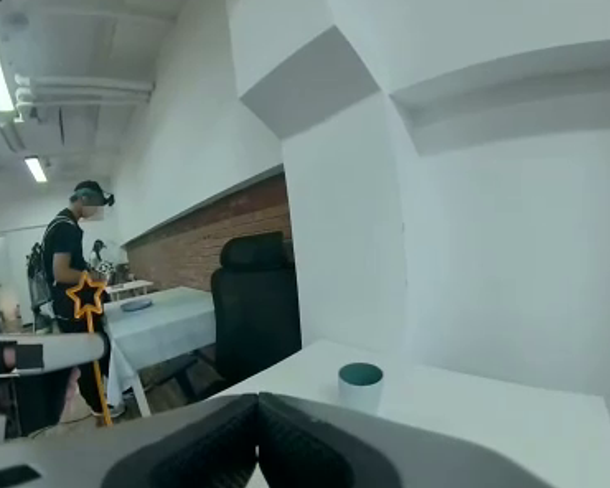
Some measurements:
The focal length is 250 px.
Query: What distance separates the surface at column 173, row 365 from the camera? Round it. Use a full sentence.
Result: Along the camera's viewing axis, the surface at column 173, row 365 is 88 centimetres out.
Query: Is the camera closer to the surface at column 330, row 389 than to the surface at column 256, row 289? Return a boolean.
Result: True
Query: Of the surface at column 43, row 131 and the surface at column 384, row 172, which one is farther from the camera? Use a full sentence.
Result: Given the surface at column 384, row 172 and the surface at column 43, row 131, the farther one from the lens is the surface at column 43, row 131.
Query: Which one's further back, the surface at column 233, row 107 or the surface at column 144, row 208? Use a full sentence.
Result: Measured from the camera, the farther of the surface at column 233, row 107 and the surface at column 144, row 208 is the surface at column 144, row 208.
Query: How far is the surface at column 330, row 389 to the surface at column 173, row 365? Round it. Use a full sentence.
Result: The direct distance between the surface at column 330, row 389 and the surface at column 173, row 365 works out to 73 centimetres.
